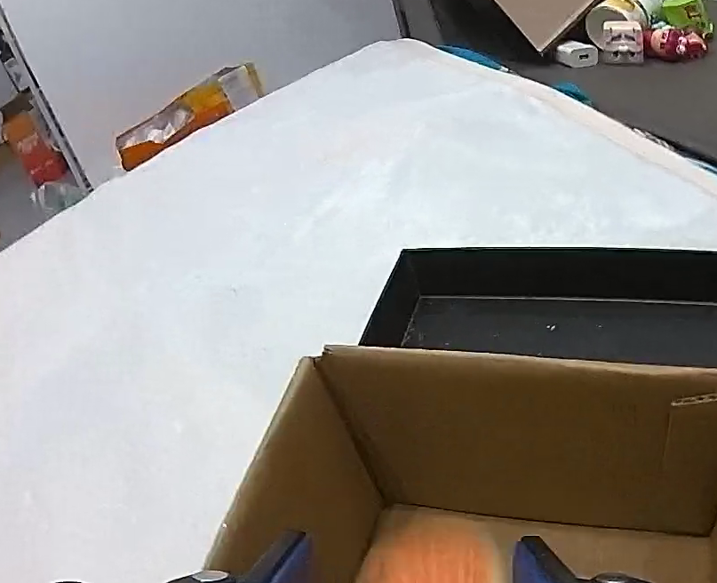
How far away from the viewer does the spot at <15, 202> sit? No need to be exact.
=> About 192 cm
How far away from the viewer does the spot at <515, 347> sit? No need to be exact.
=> About 33 cm
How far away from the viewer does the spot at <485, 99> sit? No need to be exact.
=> About 54 cm
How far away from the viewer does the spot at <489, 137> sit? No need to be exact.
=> About 50 cm
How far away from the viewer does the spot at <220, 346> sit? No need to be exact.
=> About 40 cm
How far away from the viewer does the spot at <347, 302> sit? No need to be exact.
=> About 39 cm
